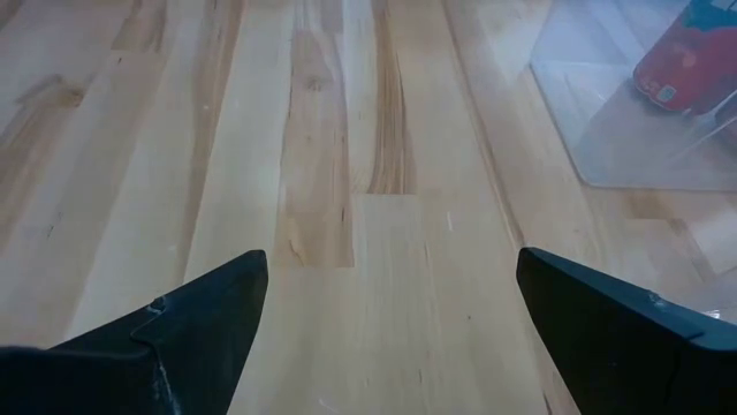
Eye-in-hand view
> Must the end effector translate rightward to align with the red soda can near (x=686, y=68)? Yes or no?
yes
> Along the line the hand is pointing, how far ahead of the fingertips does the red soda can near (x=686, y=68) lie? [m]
0.214
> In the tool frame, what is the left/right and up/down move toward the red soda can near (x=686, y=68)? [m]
right by 0.241 and up by 0.055
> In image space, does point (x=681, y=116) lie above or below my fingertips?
above
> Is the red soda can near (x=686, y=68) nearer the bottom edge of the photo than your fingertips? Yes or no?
no
